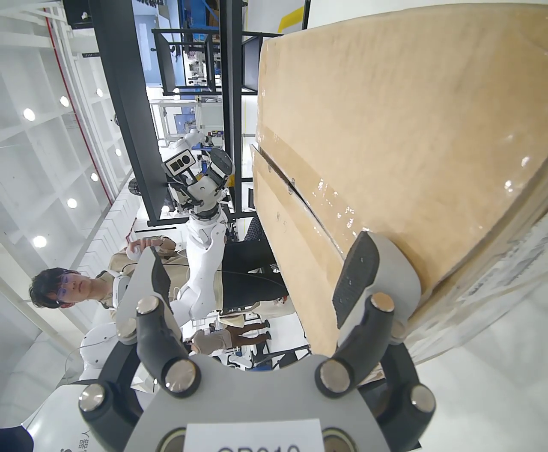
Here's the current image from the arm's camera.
depth at the spot at (337, 211) - 0.125 m
farther-by the spot at (56, 348) vs the spot at (407, 93) - 3.255 m
the spot at (349, 377) vs the spot at (467, 364) farther - The spot at (467, 364)
